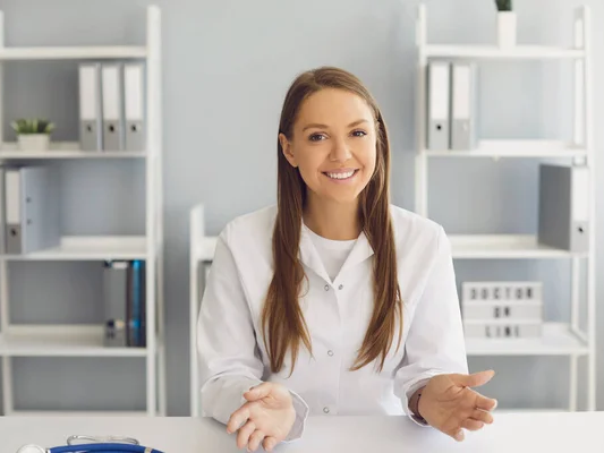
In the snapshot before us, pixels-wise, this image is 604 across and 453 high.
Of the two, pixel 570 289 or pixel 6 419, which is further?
pixel 570 289

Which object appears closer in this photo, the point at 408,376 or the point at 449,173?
the point at 408,376

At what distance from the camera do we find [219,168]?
10.8 ft

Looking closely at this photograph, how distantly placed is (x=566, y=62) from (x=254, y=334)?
208 cm

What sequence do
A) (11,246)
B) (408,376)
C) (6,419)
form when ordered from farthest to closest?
(11,246) → (408,376) → (6,419)

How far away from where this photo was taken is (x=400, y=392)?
158 centimetres

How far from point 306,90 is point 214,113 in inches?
68.4

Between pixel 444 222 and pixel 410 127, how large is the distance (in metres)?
0.38

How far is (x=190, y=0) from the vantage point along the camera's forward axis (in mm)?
3231

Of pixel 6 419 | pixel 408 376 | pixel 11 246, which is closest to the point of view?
pixel 6 419

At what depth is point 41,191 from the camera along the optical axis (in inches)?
122

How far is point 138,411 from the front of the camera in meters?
3.31

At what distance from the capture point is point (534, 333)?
10.2ft

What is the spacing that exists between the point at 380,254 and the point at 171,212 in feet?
5.84

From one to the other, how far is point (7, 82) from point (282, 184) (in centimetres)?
198

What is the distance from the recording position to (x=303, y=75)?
161 cm

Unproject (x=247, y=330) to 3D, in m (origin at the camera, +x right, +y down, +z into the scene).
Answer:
(-0.10, 0.19, 1.62)

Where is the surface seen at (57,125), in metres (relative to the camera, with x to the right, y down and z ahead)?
(-0.90, -0.37, 3.27)

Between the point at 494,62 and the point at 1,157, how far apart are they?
1.81m

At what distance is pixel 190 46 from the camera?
3.24 meters

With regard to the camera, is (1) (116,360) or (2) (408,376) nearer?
(2) (408,376)

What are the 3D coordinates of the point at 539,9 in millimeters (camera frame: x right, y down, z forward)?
(871, -794, 3228)

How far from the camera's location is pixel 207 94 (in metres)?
3.26
